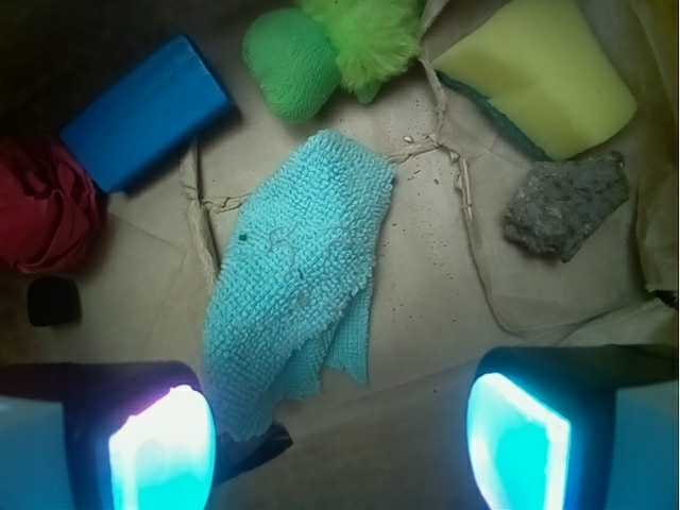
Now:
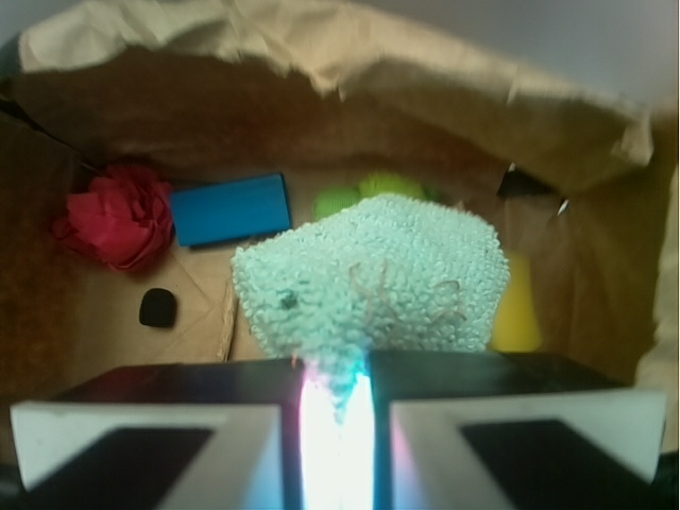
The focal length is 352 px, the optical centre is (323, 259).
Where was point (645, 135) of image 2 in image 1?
out of view
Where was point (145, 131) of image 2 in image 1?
[0, 65]
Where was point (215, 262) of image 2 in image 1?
[163, 198]
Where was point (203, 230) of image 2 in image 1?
[123, 157]
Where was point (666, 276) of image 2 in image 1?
out of view
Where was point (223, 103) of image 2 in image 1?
out of view
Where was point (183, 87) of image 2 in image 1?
out of view
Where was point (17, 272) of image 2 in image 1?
out of view
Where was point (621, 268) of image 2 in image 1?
out of view
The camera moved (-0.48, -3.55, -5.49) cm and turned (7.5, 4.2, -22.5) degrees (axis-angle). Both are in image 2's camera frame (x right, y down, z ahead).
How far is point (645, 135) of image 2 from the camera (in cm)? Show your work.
Match in image 1: out of view, so can't triangulate
Depth ≈ 7.9 cm
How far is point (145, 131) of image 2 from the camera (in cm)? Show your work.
Match in image 1: (0, 65)
Lens distortion: too large to triangulate
Depth ≈ 17.1 cm
